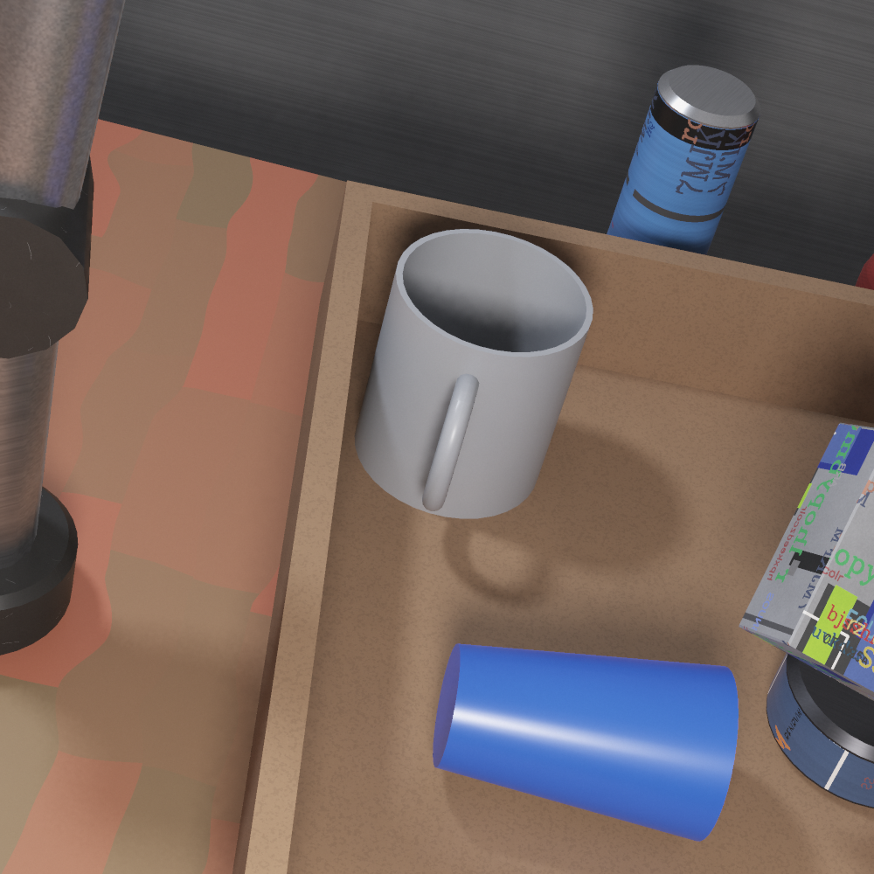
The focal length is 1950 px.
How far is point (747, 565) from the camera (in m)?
0.910
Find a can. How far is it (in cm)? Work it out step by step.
Location: (686, 159)
Edge pixels: (659, 244), (718, 70)
Size in pixels = sqrt((718 - 659)^2 + (244 - 70)^2) = 184 px
True size: about 9.2 cm
Distance from the camera = focal length * true size / size in pixels = 1950 * 9.2 / 184 = 97.5 cm
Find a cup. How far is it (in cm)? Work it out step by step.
Location: (593, 732)
Edge pixels: (439, 704), (735, 758)
Size in pixels = sqrt((735 - 439)^2 + (758 - 704)^2) = 301 px
True size: about 11.7 cm
Distance from the camera = focal length * true size / size in pixels = 1950 * 11.7 / 301 = 75.8 cm
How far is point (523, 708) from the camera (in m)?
0.737
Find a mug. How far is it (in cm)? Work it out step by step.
Location: (469, 379)
Edge pixels: (378, 343), (562, 405)
Size in pixels = sqrt((562 - 378)^2 + (405 - 343)^2) = 194 px
True size: about 8.7 cm
Distance from the camera = focal length * true size / size in pixels = 1950 * 8.7 / 194 = 87.4 cm
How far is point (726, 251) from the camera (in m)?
1.425
